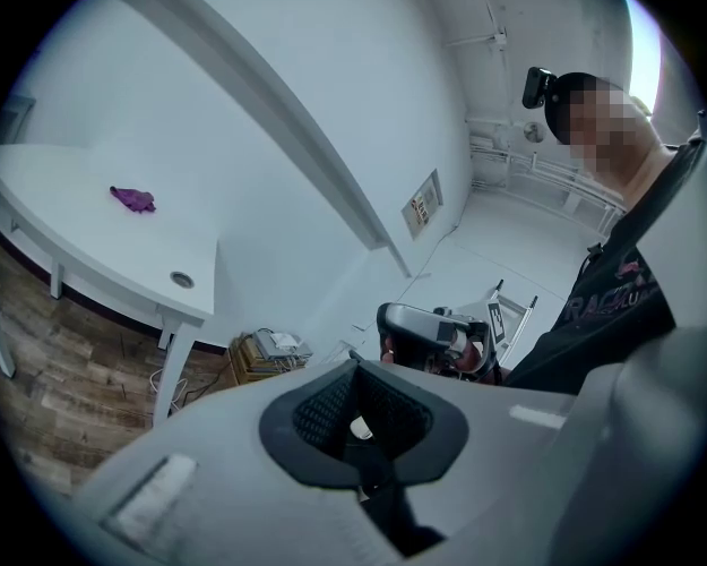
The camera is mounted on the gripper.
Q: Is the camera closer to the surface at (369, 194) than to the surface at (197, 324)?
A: No
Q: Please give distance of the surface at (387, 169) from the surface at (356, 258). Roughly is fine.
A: Approximately 683 millimeters
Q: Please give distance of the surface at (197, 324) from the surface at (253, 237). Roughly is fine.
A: Approximately 603 millimeters
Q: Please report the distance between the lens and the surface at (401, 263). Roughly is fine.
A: Approximately 1590 millimeters
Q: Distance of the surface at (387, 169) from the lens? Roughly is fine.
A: Approximately 925 millimeters
